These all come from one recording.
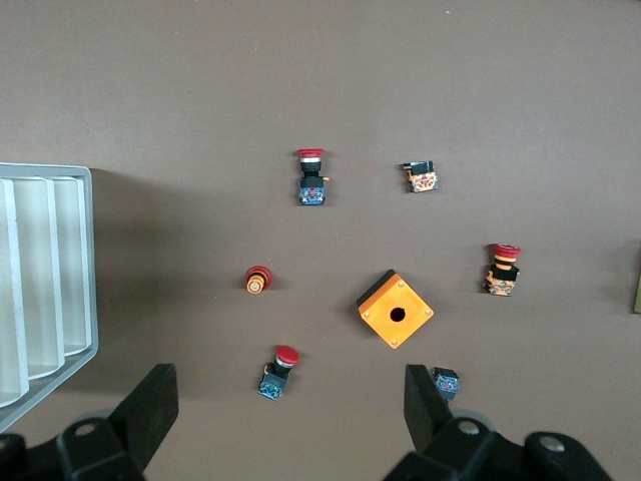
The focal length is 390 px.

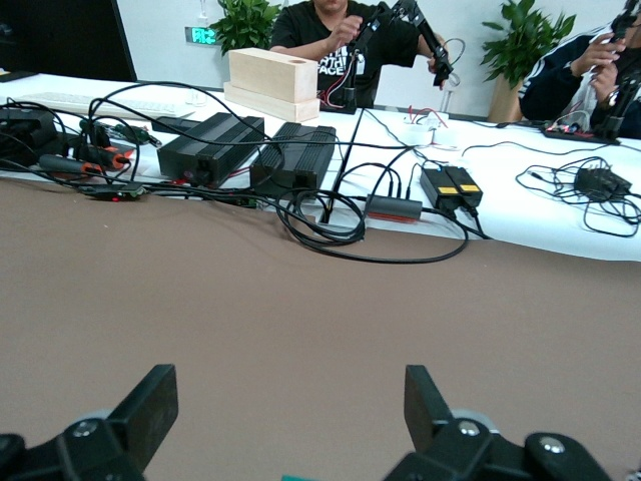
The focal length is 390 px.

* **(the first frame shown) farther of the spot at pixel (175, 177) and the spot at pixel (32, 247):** the spot at pixel (175, 177)
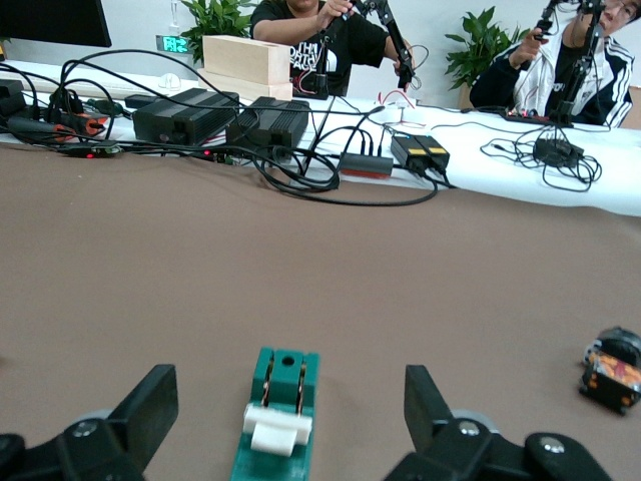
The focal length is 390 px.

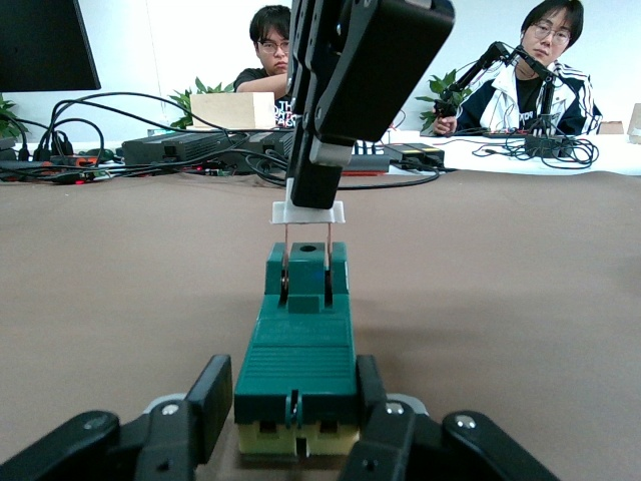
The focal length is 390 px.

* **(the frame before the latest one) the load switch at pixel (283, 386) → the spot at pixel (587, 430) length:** 230 mm
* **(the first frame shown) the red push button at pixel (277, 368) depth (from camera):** 592 mm
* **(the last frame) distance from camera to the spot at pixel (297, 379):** 138 mm
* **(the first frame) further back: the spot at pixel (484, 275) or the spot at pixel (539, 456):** the spot at pixel (484, 275)
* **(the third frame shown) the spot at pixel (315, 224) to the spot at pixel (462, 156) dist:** 450 mm
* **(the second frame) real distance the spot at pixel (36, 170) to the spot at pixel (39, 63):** 207 mm
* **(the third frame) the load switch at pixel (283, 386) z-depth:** 245 mm
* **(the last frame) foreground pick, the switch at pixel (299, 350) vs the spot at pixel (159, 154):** the switch at pixel (299, 350)
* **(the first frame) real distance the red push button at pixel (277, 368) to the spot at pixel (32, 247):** 362 mm
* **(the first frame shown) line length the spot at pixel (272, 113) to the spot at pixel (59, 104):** 296 mm
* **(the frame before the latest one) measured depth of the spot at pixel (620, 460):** 268 mm
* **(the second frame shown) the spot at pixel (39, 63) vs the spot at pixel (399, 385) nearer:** the spot at pixel (399, 385)
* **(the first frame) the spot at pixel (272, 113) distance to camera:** 546 mm
